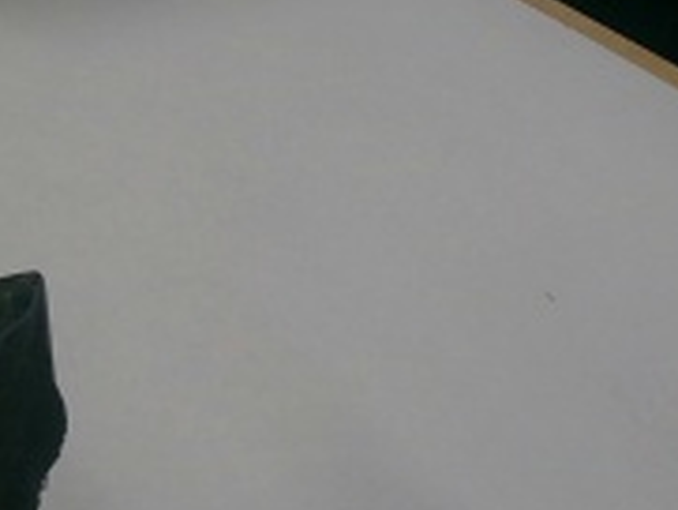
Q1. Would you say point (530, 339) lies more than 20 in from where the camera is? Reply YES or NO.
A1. NO

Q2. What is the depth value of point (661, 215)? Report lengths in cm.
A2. Around 32.5 cm.

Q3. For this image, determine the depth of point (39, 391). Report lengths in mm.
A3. Looks like 81 mm.

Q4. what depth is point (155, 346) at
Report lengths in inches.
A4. Around 7.8 in.

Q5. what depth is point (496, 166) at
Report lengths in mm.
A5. Close to 318 mm.

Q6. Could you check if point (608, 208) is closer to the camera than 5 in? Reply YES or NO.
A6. NO

